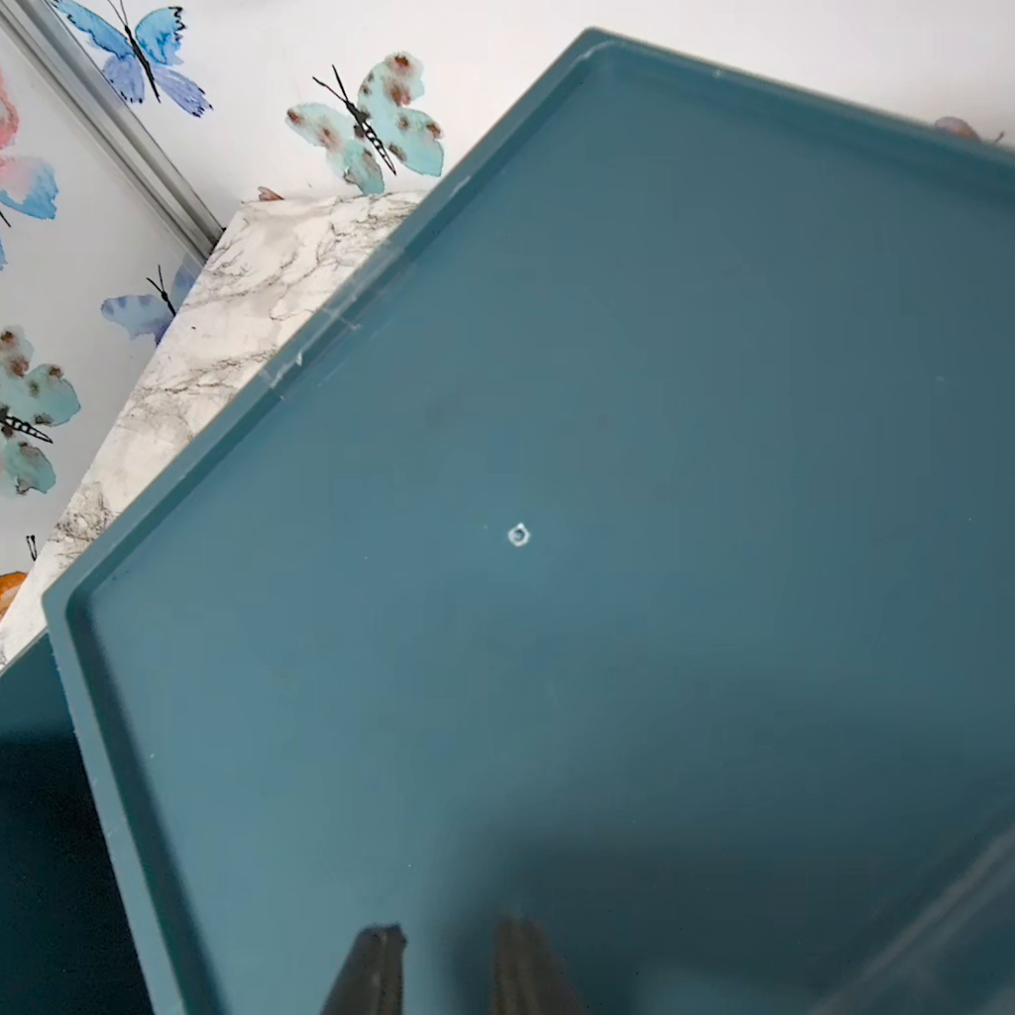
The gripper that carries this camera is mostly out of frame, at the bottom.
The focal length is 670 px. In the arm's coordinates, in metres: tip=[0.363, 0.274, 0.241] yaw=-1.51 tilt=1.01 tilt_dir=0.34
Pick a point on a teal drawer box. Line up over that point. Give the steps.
Teal drawer box: pixel (710, 463)
Going straight down, the gripper lands at: (459, 971)
Gap right in the picture ≈ 0.050 m
Gap up in the picture ≈ 0.075 m
Picture right, in the arm's axes = (cos(yaw), sin(yaw)) = (cos(-1.51), sin(-1.51)) = (0.061, -0.998)
Picture up, in the arm's axes = (-sin(yaw), cos(yaw)) = (0.998, 0.061)
Move = gap right * picture right + gap up * picture up = 0.050 * (0.061, -0.998) + 0.075 * (0.998, 0.061) = (0.078, -0.045) m
Target = tip + move = (0.363, 0.274) + (0.078, -0.045) = (0.441, 0.229) m
Length of the move = sqrt(0.078^2 + (-0.045)^2) = 0.090 m
Lined up before the move (within 0.02 m)? 0.090 >= 0.02, so no
